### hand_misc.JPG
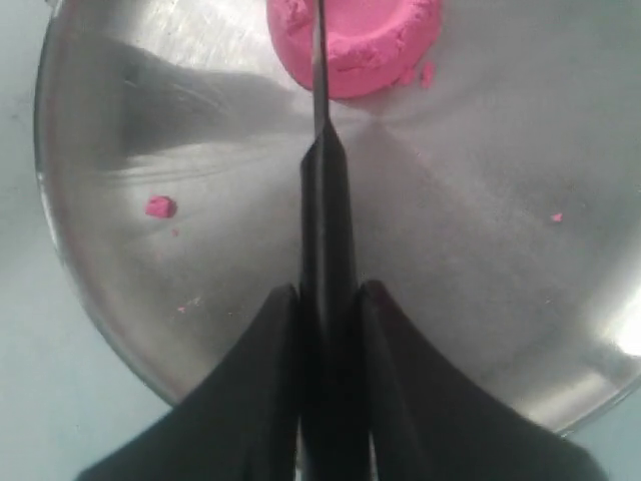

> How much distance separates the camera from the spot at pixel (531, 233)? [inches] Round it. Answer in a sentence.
The spot at pixel (531, 233) sits about 7 inches away.
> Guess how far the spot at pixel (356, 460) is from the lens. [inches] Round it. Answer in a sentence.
The camera is 2 inches from the spot at pixel (356, 460).
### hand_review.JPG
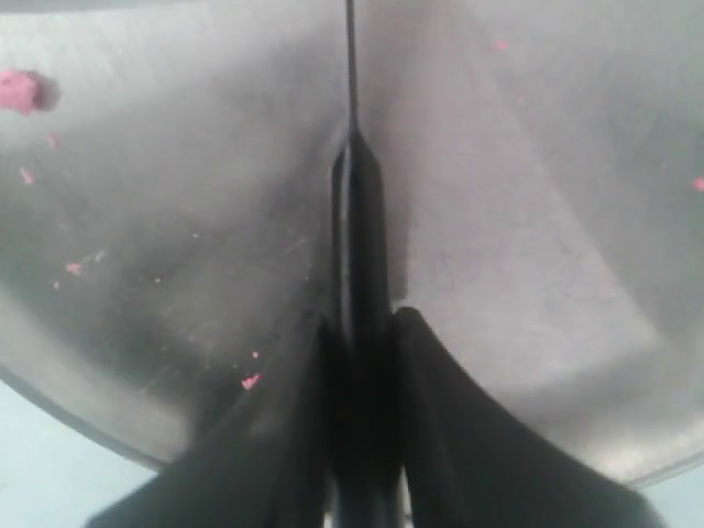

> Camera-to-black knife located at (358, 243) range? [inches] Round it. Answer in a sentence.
The depth is 4 inches.
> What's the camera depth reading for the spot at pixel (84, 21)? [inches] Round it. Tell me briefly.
Maybe 4 inches.
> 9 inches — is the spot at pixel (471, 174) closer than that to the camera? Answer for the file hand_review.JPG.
Yes
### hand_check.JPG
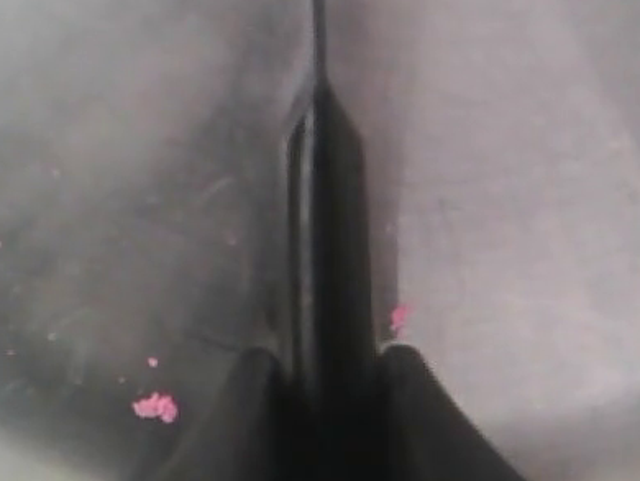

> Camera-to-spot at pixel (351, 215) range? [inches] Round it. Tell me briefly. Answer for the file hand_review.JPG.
Close to 5 inches.
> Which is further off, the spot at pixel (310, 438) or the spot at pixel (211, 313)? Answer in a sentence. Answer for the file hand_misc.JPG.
That's the spot at pixel (211, 313).
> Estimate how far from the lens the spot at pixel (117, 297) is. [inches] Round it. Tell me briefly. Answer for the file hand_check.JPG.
5 inches, roughly.
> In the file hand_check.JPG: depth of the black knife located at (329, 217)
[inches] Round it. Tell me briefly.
Depth: 5 inches.
